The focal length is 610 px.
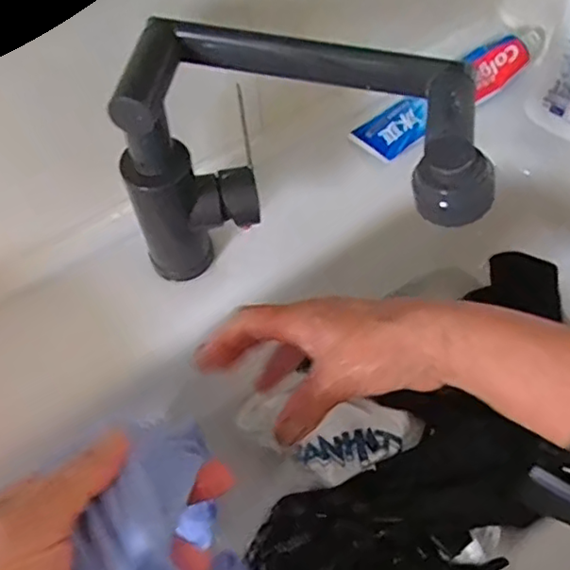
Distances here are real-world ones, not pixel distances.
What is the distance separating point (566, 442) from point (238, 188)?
25.5 centimetres

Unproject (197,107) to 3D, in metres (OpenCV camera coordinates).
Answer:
(-0.073, -0.148, 0.509)

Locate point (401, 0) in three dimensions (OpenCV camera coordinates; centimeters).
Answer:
(10.3, -25.2, 54.1)

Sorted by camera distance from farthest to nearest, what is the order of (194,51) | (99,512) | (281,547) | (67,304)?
(67,304) → (281,547) → (194,51) → (99,512)

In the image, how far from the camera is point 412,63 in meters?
0.367

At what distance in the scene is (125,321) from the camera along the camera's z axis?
52.5 centimetres

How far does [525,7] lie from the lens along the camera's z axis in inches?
23.59

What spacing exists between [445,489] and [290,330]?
0.217 meters

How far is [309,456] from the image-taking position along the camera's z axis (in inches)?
19.51

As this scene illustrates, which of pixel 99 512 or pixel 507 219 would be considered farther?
pixel 507 219

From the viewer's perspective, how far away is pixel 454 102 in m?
0.339

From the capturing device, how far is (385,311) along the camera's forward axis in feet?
1.093

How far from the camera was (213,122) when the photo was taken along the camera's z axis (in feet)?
1.674

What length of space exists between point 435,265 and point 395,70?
0.264 metres

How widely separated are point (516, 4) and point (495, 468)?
0.446 metres

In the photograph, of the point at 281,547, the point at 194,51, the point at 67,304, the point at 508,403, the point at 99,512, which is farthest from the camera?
the point at 67,304

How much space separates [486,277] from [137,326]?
324mm

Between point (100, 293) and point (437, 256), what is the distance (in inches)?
12.41

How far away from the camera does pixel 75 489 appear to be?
0.827 feet

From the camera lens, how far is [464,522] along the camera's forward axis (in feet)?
1.524

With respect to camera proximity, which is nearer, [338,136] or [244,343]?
[244,343]

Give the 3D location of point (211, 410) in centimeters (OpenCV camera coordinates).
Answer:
(-6.3, 10.7, 52.4)

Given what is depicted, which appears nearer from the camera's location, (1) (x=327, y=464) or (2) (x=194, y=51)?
(2) (x=194, y=51)
